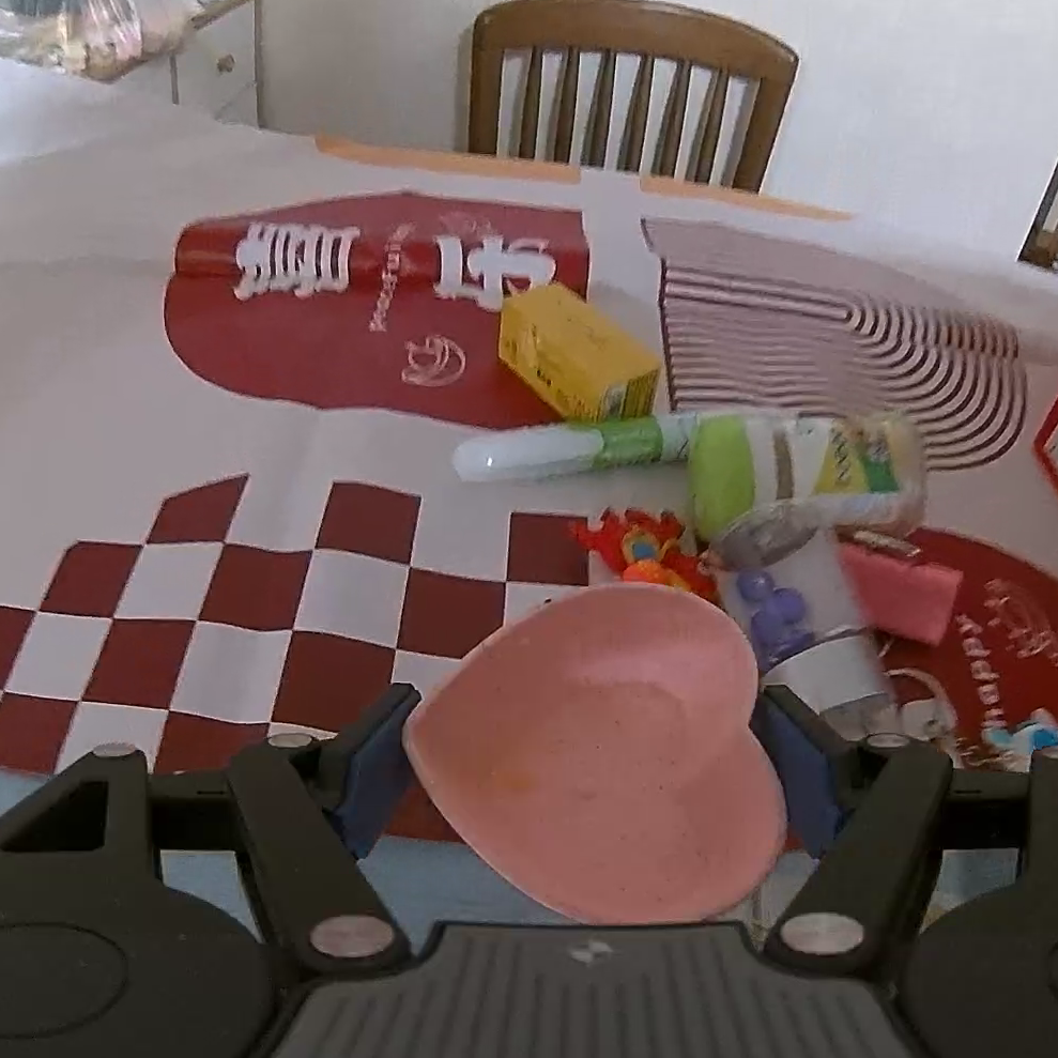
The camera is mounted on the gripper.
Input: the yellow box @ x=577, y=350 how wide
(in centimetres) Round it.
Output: Maybe 4 centimetres.
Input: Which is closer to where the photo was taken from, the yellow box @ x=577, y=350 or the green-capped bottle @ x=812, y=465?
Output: The green-capped bottle is closer to the camera.
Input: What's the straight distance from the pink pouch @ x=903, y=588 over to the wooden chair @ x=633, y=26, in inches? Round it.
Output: 38 inches or so.
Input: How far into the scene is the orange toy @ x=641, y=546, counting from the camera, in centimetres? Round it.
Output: 26 centimetres or so.
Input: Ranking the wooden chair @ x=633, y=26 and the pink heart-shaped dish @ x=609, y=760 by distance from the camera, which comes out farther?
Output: The wooden chair, by depth.
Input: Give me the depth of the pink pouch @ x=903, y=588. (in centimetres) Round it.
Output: Its depth is about 25 centimetres.
